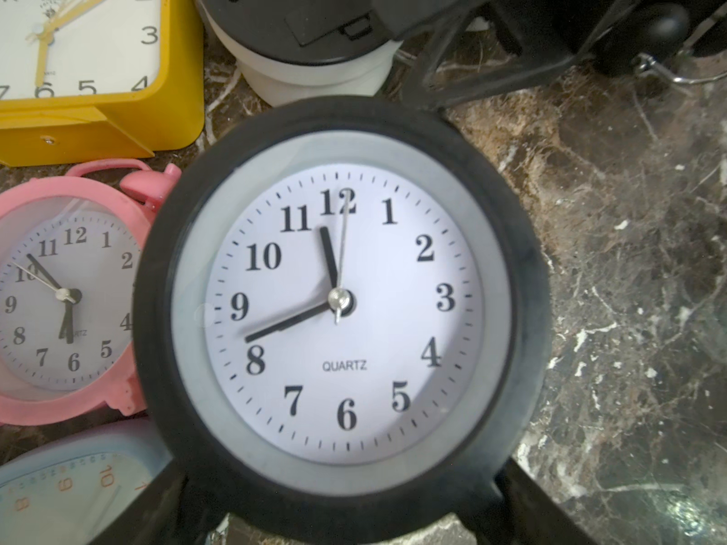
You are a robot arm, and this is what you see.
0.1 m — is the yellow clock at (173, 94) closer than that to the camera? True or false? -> False.
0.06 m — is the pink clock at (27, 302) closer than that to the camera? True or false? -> False.
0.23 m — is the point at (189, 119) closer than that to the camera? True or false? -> True.
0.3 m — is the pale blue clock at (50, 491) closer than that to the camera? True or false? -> True.
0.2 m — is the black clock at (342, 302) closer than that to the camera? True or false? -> True.
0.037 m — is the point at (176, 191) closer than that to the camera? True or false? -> False.
